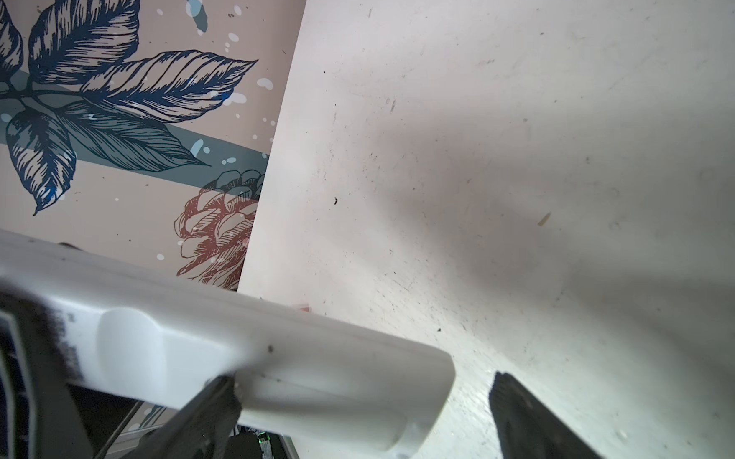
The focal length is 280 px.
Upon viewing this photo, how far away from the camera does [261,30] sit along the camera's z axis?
1.560 ft

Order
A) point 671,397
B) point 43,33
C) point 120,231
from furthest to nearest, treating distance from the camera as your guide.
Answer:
point 120,231 → point 43,33 → point 671,397

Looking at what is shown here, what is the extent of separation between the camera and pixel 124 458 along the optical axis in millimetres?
63

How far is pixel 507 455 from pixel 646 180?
0.119 m

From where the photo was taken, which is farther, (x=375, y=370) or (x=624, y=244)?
(x=624, y=244)

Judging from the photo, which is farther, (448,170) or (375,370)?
(448,170)

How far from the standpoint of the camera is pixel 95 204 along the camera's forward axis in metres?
0.419

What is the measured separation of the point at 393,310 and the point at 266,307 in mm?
140

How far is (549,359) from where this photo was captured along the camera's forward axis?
0.139m

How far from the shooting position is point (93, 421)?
107mm

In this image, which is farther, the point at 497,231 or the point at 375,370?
the point at 497,231

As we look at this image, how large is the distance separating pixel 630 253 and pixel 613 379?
0.051 m

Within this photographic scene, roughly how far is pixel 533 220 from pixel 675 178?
0.054 meters

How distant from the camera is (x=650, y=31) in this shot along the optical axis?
0.413ft

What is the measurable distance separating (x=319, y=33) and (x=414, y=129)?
260mm

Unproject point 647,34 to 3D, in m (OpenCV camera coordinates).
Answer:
(0.126, -0.082, 0.126)

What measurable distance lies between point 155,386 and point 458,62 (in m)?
0.240

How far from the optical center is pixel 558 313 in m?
0.139

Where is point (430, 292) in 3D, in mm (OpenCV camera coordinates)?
(43, 41, 196)

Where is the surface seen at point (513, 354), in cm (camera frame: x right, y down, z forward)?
(7.8, 6.3, 15.2)

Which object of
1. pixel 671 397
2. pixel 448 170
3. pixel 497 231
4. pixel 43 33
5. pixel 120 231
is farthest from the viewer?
pixel 120 231

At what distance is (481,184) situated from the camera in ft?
0.584

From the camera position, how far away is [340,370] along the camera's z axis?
8.6 cm
